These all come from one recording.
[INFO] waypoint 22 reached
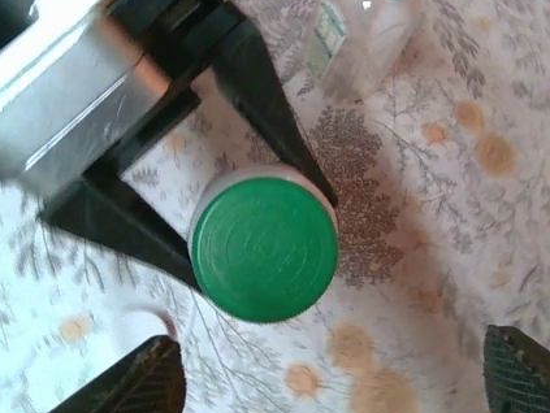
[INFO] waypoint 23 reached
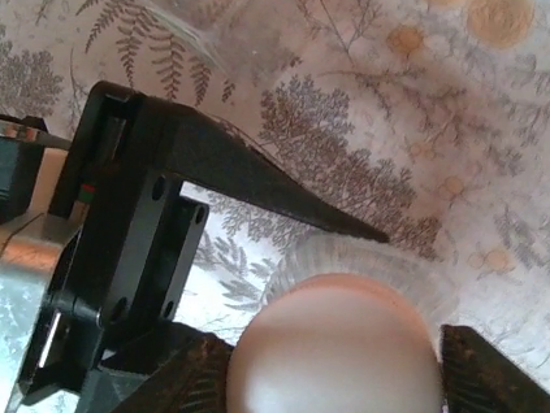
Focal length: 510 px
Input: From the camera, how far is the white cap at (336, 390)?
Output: Roughly 3.5 inches
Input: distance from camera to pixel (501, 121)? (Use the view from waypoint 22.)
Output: Roughly 16.6 inches
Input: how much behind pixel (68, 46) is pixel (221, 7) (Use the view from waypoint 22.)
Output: Roughly 2.5 inches
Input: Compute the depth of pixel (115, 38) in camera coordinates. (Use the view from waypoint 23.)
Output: Roughly 13.4 inches
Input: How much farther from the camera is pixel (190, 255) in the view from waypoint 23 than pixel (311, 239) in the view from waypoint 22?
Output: 3.0 inches
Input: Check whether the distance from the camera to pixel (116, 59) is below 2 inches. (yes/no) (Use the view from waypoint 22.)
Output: No
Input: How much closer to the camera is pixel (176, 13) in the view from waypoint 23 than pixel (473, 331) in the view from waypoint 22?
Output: 5.3 inches
